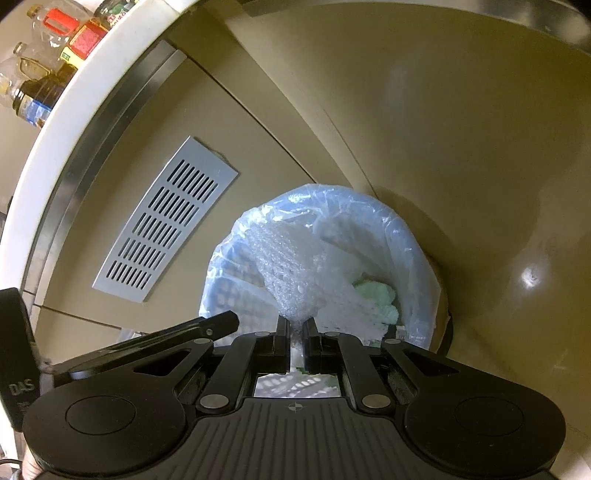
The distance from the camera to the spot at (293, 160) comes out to 34.8 cm.
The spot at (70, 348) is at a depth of 31.2 cm.
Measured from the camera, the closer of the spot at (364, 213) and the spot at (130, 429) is the spot at (130, 429).
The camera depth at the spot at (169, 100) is 22.0 cm.
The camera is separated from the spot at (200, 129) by 25.8 cm.
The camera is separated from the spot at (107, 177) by 23.1 cm.
